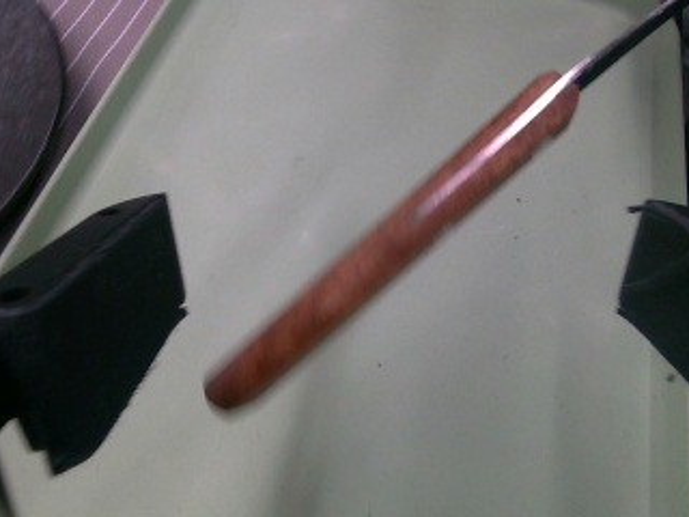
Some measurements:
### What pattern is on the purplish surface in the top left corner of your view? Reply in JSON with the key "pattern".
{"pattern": "thin pale stripes"}

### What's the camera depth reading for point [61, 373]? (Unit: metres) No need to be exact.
0.06

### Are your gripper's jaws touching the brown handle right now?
No, they aren't.

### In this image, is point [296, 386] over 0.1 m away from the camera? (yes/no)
Yes.

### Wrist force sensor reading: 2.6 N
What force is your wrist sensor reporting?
My wrist sensor is reporting 2.6 N.

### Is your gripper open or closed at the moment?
It's open.

